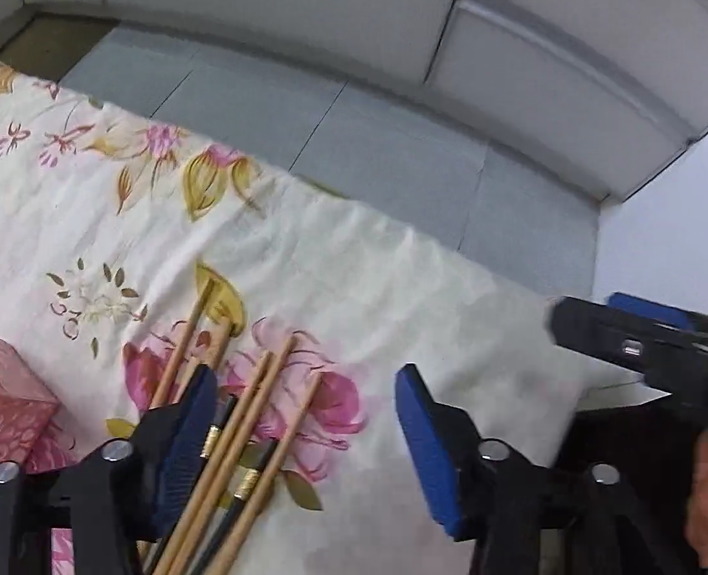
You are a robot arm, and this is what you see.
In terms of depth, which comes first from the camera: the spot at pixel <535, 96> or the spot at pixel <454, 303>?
The spot at pixel <454, 303>.
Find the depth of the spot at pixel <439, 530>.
Roughly 202 mm.
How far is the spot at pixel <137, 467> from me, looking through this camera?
Roughly 68 mm.
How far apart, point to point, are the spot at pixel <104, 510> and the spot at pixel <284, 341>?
Roughly 172 mm.
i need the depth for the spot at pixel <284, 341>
Roughly 225 mm.
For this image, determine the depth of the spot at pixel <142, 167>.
Roughly 246 mm.
